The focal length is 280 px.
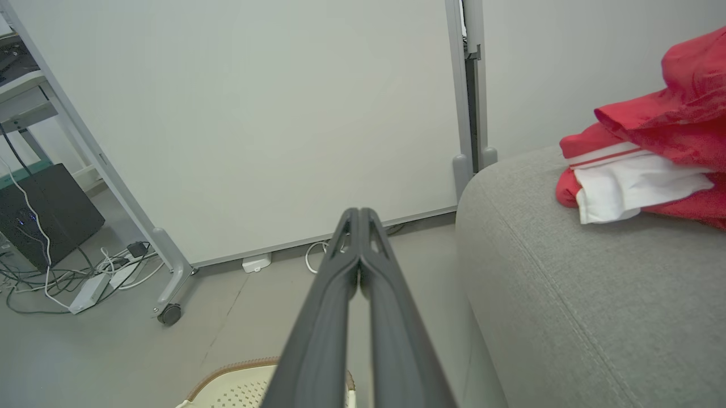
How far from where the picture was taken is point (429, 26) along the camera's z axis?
605 mm

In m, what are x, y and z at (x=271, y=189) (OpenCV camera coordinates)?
(-0.263, -0.035, 0.803)

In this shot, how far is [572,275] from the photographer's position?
243 millimetres

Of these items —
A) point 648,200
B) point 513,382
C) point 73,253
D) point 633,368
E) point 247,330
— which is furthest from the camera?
point 73,253

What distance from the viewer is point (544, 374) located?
0.764ft

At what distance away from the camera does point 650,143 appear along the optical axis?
23.7 cm

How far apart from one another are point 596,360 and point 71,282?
72.13 inches

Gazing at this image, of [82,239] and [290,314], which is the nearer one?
[290,314]

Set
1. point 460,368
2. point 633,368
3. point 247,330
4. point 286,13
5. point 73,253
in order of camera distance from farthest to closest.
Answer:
point 73,253 > point 247,330 > point 286,13 > point 460,368 > point 633,368

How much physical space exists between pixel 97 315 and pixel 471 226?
1.311m

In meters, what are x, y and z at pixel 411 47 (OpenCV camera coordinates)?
(0.112, -0.351, 0.626)

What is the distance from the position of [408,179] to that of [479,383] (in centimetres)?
50.1

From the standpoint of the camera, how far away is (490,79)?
0.659 metres

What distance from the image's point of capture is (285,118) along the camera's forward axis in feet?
2.305

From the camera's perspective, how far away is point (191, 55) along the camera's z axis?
0.631 m

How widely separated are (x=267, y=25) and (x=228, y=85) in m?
0.170

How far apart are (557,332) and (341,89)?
624 millimetres

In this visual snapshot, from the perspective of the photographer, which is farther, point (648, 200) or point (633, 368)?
point (648, 200)

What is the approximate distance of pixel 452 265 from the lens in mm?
744

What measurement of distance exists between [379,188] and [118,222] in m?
2.017

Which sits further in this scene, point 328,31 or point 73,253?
point 73,253

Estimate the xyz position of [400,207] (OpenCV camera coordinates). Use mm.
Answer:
(116, 19, 836)

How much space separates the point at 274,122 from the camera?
708 millimetres
